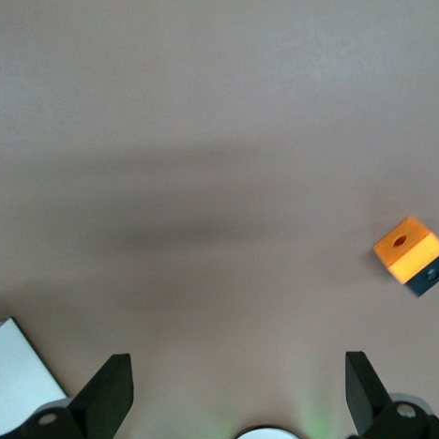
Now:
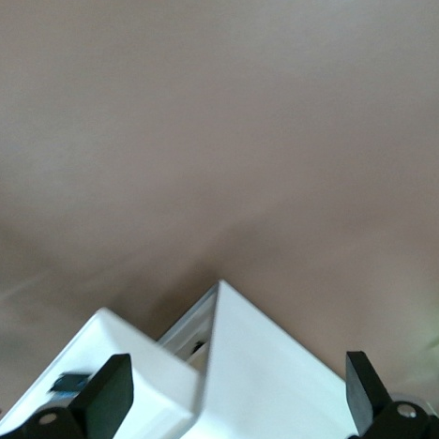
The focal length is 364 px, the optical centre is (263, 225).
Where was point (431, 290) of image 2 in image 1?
[215, 398]
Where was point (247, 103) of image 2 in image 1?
[86, 175]
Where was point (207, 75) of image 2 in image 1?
[56, 136]
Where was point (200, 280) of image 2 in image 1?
out of view
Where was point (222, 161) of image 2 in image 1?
[48, 215]
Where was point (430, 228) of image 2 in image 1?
[227, 345]
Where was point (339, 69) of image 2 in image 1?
[180, 182]
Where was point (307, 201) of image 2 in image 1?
[119, 280]
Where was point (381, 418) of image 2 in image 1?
on the gripper
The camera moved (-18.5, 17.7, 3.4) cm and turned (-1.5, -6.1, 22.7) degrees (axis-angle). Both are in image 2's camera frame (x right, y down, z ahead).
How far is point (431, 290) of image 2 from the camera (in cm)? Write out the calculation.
Match in image 1: (215, 398)
Lens distortion: small
With the camera's turn undone = (215, 398) rotated by (1.5, 6.1, -22.7) degrees = (321, 384)
Disparity in x = 321 - 431 = -110 px
Pixels from centre = 321 - 263 = 58 px
Depth = (focal length · move right - pixels from centre · move ahead) / disparity = (364 · (-18.5) - 58 · 3.4) / (-110) = (-6734 - 197.2) / (-110) = -6931.2 / (-110) = 63.0 cm
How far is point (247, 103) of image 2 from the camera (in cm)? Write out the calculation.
Match in image 1: (86, 175)
Lens distortion: small
With the camera's turn undone = (86, 175) rotated by (1.5, 6.1, -22.7) degrees = (124, 230)
Disparity in y = 230 - 103 = 127 px
Pixels from centre = 230 - 225 = 5 px
Depth = (focal length · move down - pixels from centre · move ahead) / disparity = (364 · 17.7 - 5 · 3.4) / 127 = (6442.8 - 17) / 127 = 6425.8 / 127 = 50.6 cm
